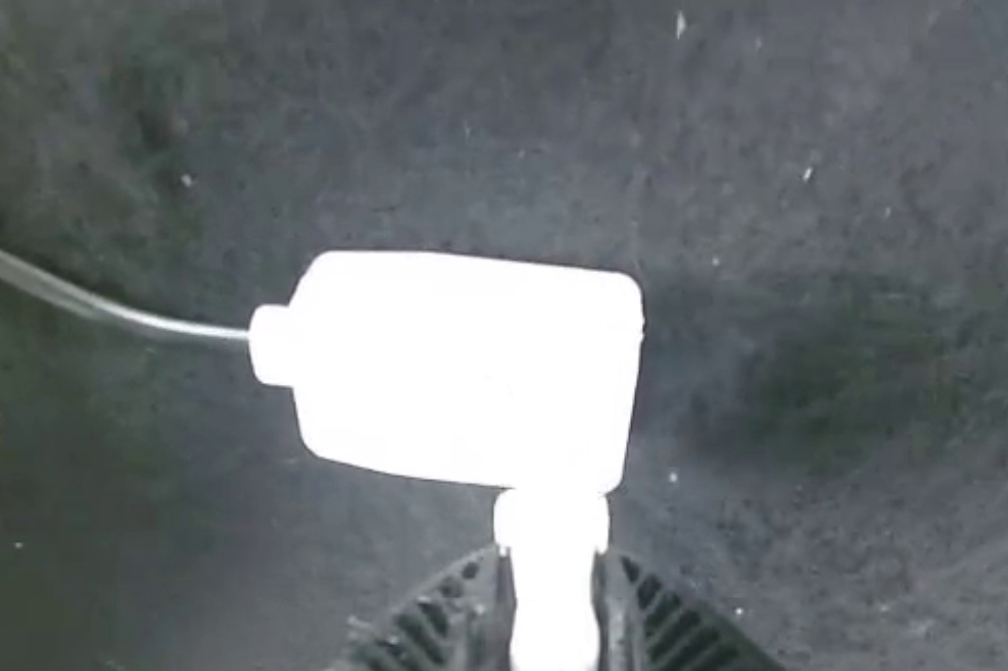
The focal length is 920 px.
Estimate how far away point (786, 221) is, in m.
0.129
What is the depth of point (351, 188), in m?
0.132
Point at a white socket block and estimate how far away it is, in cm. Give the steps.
Location: (435, 366)
Edges: (252, 347), (633, 387)
Apparent size = sqrt((633 - 252)^2 + (387 - 347)^2) = 383 px
Real size: about 5.7 cm
Depth = focal length * real size / apparent size = 920 * 5.7 / 383 = 13.7 cm
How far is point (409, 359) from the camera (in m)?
0.131
